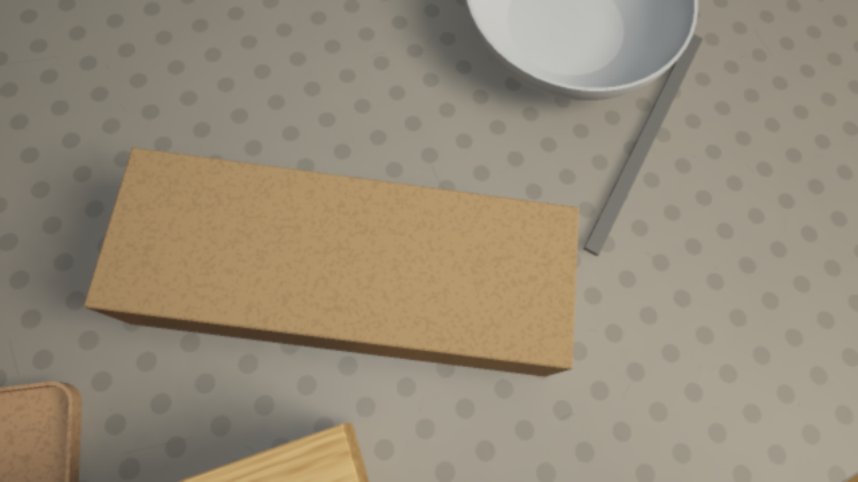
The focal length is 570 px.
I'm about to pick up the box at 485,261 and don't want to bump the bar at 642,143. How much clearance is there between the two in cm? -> approximately 2cm
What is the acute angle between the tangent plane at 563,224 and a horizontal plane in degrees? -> approximately 0°
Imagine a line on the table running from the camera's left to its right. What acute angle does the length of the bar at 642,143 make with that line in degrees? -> approximately 61°
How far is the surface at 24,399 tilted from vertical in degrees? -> approximately 90°
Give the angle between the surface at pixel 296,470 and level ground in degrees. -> approximately 0°
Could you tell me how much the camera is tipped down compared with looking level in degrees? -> approximately 72°
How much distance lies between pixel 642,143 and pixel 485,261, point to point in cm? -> approximately 16cm
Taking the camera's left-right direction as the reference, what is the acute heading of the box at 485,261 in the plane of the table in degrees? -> approximately 7°
